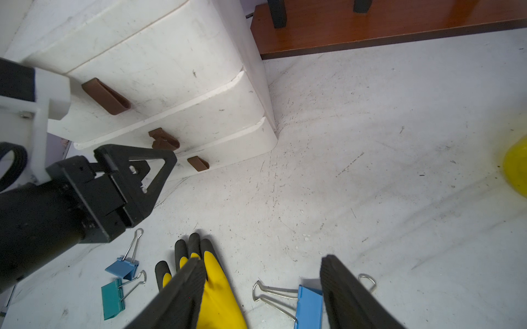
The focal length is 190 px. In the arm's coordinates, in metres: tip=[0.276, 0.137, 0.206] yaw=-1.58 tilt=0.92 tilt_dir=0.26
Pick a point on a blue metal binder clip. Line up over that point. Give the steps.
Blue metal binder clip: at (308, 318)
Spot straight below the gripper: (306, 254)
Gap right in the image ~ -0.002 m
Gap up in the image ~ -0.065 m
Image right, in the arm's axes = (cos(yaw), sin(yaw)) = (cos(-1.58), sin(-1.58)) = (-0.009, -1.000)
Image up, in the arm's axes = (-sin(yaw), cos(yaw)) = (1.000, -0.009)
Move = gap right * image right + gap up * image up = -0.002 * (-0.009, -1.000) + (-0.065) * (1.000, -0.009) = (-0.065, 0.003) m
New position = tip + move = (0.276, 0.137) + (-0.065, 0.003) = (0.211, 0.140) m
Length of the move = sqrt((-0.065)**2 + 0.003**2) = 0.065 m
Lined up before the move (within 0.02 m)? 0.065 >= 0.02, so no
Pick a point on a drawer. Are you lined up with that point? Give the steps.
Drawer: at (227, 110)
Spot straight below the gripper: (306, 254)
Gap right in the image ~ -0.066 m
Gap up in the image ~ 0.153 m
Image right, in the arm's axes = (cos(yaw), sin(yaw)) = (cos(-1.58), sin(-1.58)) = (-0.009, -1.000)
Image up, in the arm's axes = (-sin(yaw), cos(yaw)) = (1.000, -0.009)
Move = gap right * image right + gap up * image up = -0.066 * (-0.009, -1.000) + 0.153 * (1.000, -0.009) = (0.154, 0.065) m
New position = tip + move = (0.276, 0.137) + (0.154, 0.065) = (0.430, 0.202) m
Length of the move = sqrt(0.154**2 + 0.065**2) = 0.167 m
Lined up (within 0.02 m)? 0.167 >= 0.02, so no
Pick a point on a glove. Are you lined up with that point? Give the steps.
Glove: at (220, 313)
Spot straight below the gripper: (306, 254)
Gap right in the image ~ -0.123 m
Gap up in the image ~ -0.072 m
Image right, in the arm's axes = (cos(yaw), sin(yaw)) = (cos(-1.58), sin(-1.58)) = (-0.009, -1.000)
Image up, in the arm's axes = (-sin(yaw), cos(yaw)) = (1.000, -0.009)
Move = gap right * image right + gap up * image up = -0.123 * (-0.009, -1.000) + (-0.072) * (1.000, -0.009) = (-0.071, 0.124) m
New position = tip + move = (0.276, 0.137) + (-0.071, 0.124) = (0.205, 0.261) m
Length of the move = sqrt((-0.071)**2 + 0.124**2) = 0.143 m
Lined up (within 0.02 m)? 0.143 >= 0.02, so no
